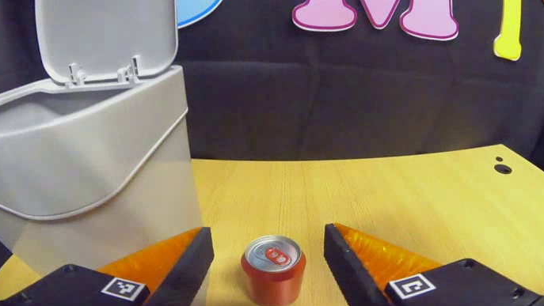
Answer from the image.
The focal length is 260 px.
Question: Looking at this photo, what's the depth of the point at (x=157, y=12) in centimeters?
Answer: 19.1 centimeters

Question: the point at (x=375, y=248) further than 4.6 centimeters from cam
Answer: yep

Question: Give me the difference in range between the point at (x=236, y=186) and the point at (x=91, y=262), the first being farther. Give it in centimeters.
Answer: 39.8 centimeters

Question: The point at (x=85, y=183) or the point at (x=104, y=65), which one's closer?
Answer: the point at (x=85, y=183)

